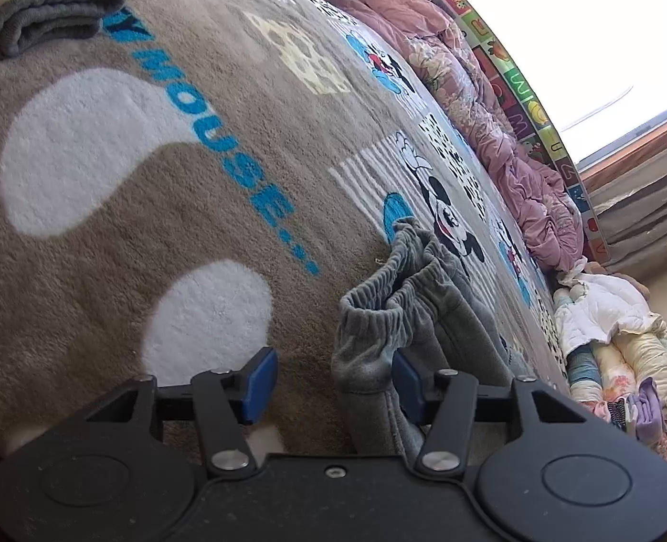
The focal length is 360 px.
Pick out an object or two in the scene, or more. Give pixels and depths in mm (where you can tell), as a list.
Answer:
- folded grey garment (34, 19)
- plush cartoon blanket (96, 215): 122 mm
- grey sweatpants (397, 310)

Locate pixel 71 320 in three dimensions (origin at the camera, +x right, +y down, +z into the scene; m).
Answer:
(-0.093, 0.017, 0.101)

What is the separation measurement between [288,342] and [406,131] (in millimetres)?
502

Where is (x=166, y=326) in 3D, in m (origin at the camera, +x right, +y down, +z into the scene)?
(-0.067, 0.022, 0.131)

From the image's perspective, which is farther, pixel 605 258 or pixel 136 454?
pixel 605 258

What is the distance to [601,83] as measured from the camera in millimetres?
1209

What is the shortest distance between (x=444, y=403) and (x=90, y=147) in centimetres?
17.1

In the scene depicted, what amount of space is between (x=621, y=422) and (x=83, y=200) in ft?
2.736

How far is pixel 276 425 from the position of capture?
15.0cm

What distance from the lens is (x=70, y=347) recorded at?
3.83 inches

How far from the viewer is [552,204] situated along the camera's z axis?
1.427 m

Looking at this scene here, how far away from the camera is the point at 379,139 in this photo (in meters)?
0.435

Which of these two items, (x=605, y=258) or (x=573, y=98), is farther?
(x=605, y=258)

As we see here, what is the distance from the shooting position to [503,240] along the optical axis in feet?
2.867

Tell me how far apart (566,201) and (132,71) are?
1.796m

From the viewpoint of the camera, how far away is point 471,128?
4.154ft

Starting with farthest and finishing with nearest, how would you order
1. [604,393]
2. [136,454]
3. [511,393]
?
[604,393] → [511,393] → [136,454]

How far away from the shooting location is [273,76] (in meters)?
0.297
